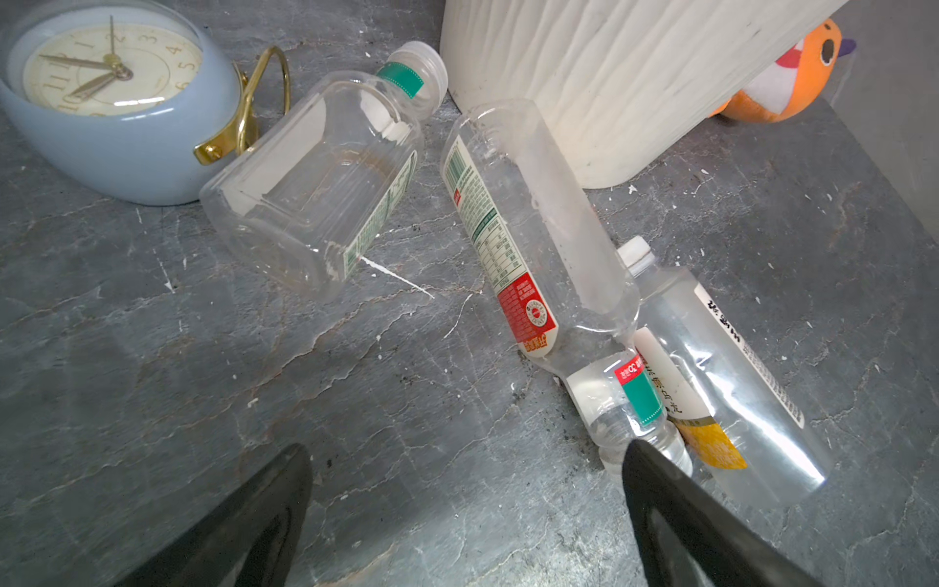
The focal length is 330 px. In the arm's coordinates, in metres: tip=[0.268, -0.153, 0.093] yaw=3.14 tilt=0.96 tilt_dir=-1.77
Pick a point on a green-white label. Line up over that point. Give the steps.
Green-white label: at (392, 194)
Spot straight below the gripper: (421, 463)
Gap right in the picture ≈ -0.028 m
Gap up in the picture ≈ 0.120 m
Picture right, in the arm's axes = (cos(yaw), sin(yaw)) = (cos(3.14), sin(3.14)) = (-1.000, 0.002)
Picture up, in the arm's axes = (-sin(yaw), cos(yaw)) = (-0.002, -1.000)
Move = gap right × picture right + gap up × picture up = -0.028 × (-1.000, 0.002) + 0.120 × (-0.002, -1.000) = (0.028, -0.120) m
Target = tip + move = (0.268, -0.153) + (0.028, -0.120) = (0.296, -0.273) m
Distance to move = √(0.028² + (-0.120)²) = 0.123 m
Lined up before moving (within 0.02 m)? 0.123 ≥ 0.02, so no
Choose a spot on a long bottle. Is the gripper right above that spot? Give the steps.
Long bottle: at (552, 265)
Spot straight below the gripper: (421, 463)
Gap right in the picture ≈ 0.050 m
Gap up in the picture ≈ 0.080 m
Picture right, in the arm's axes = (cos(yaw), sin(yaw)) = (cos(3.14), sin(3.14)) = (-1.000, 0.002)
Picture up, in the arm's axes = (-sin(yaw), cos(yaw)) = (-0.002, -1.000)
Move = gap right × picture right + gap up × picture up = 0.050 × (-1.000, 0.002) + 0.080 × (-0.002, -1.000) = (-0.050, -0.080) m
Target = tip + move = (0.268, -0.153) + (-0.050, -0.080) = (0.218, -0.233) m
Distance to move = √((-0.050)² + (-0.080)²) = 0.094 m
Lined up (within 0.02 m)? 0.094 ≥ 0.02, so no
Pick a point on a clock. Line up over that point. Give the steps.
Clock: at (125, 96)
Spot straight below the gripper: (421, 463)
Gap right in the picture ≈ -0.146 m
Gap up in the picture ≈ 0.136 m
Picture right, in the arm's axes = (cos(yaw), sin(yaw)) = (cos(3.14), sin(3.14)) = (-1.000, 0.002)
Picture up, in the arm's axes = (-sin(yaw), cos(yaw)) = (-0.002, -1.000)
Move = gap right × picture right + gap up × picture up = -0.146 × (-1.000, 0.002) + 0.136 × (-0.002, -1.000) = (0.146, -0.136) m
Target = tip + move = (0.268, -0.153) + (0.146, -0.136) = (0.414, -0.289) m
Distance to move = √(0.146² + (-0.136)²) = 0.200 m
Lined up before moving (within 0.02 m)? 0.200 ≥ 0.02, so no
